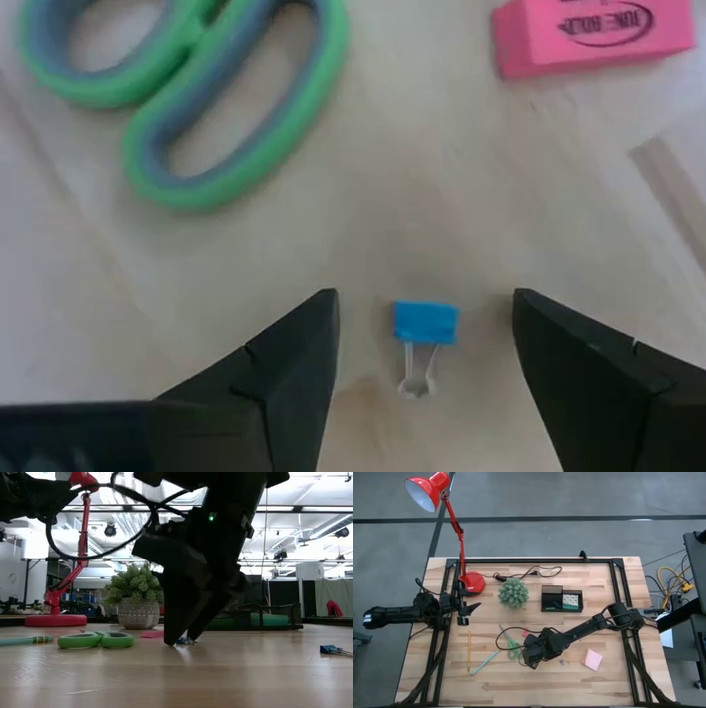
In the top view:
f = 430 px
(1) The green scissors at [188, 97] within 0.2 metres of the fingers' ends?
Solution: yes
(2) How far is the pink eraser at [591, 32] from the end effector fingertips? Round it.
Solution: 3 inches
